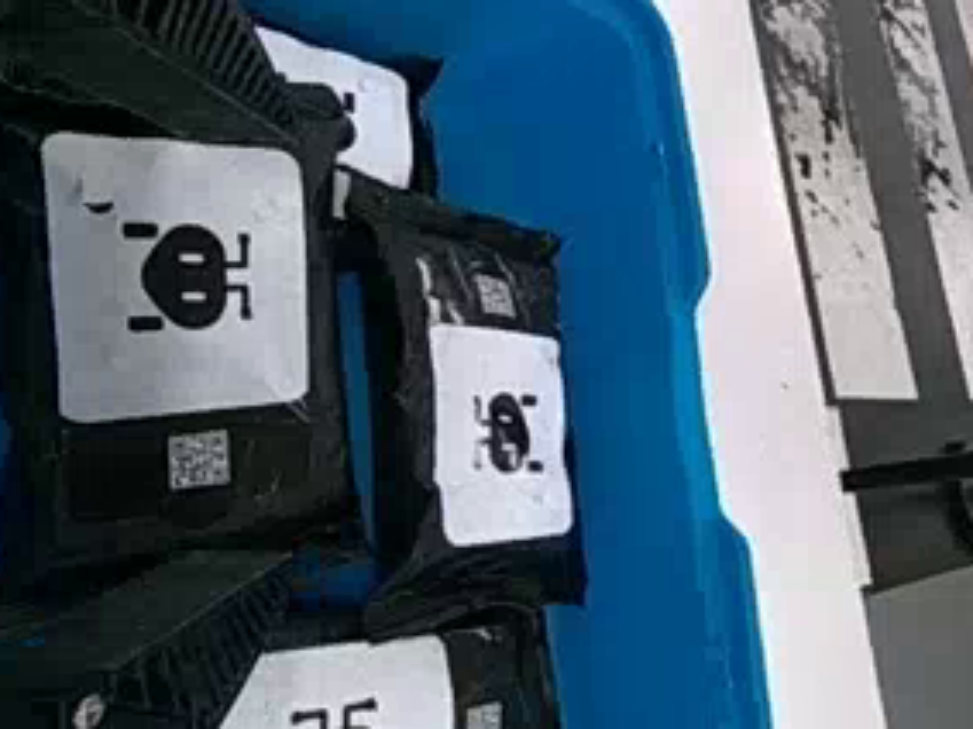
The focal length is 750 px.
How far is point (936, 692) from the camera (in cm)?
171.9
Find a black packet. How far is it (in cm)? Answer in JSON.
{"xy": [476, 507], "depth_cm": 22.1}
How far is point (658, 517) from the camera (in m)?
0.250
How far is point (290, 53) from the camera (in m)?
0.227
